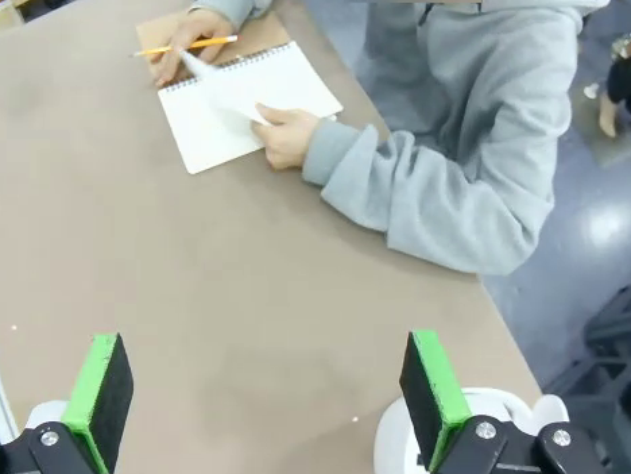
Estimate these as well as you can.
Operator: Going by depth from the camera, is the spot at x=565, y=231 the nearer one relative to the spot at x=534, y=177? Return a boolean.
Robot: False
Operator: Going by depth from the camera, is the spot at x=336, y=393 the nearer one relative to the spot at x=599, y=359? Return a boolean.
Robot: True
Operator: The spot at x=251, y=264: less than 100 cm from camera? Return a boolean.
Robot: True
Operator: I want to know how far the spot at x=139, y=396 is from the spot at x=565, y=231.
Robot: Approx. 161.9 cm
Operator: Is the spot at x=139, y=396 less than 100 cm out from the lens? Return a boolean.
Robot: True
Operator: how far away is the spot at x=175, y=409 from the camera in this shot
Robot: Approx. 51.4 cm
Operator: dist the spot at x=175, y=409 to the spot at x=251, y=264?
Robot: Approx. 19.2 cm
